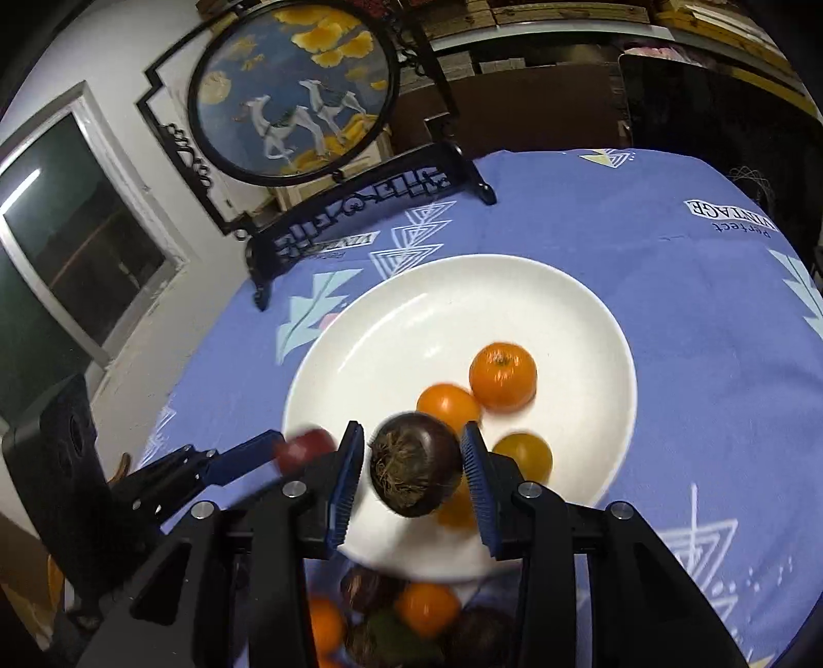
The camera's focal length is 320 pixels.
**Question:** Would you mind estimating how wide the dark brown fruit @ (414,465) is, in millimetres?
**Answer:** 33mm

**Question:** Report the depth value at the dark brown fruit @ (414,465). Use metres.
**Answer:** 0.102m

